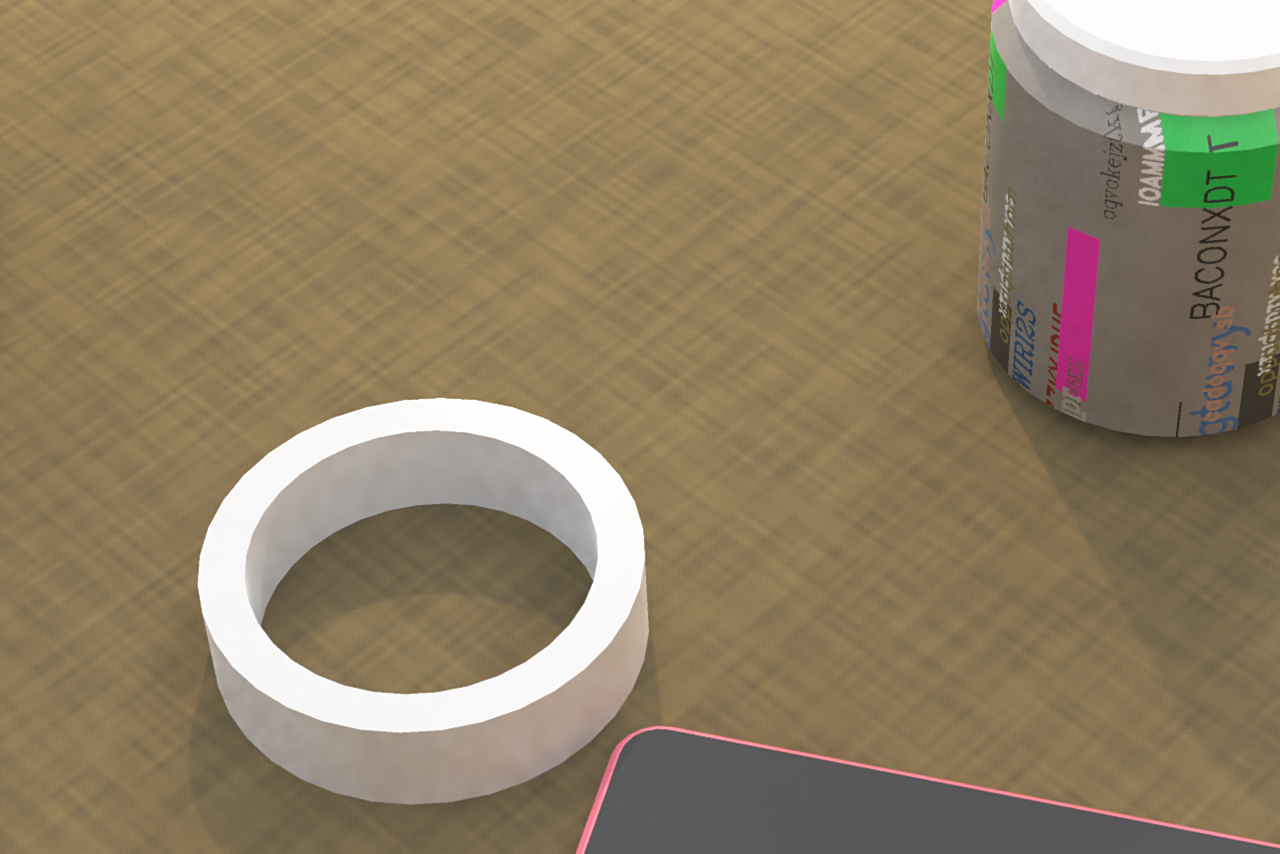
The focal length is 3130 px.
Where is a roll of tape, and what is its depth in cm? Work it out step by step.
Pixel: (449, 724)
Opposite edges: (203, 614), (645, 588)
Apparent size = sqrt((645 - 203)^2 + (614 - 588)^2) = 443 px
Actual size ≈ 9.4 cm
Distance from the camera = focal length * actual size / apparent size = 3130 * 9.4 / 443 = 66.4 cm
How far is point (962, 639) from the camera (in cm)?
68.1
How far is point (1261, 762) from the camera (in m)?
0.65
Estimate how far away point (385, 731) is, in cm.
63.8
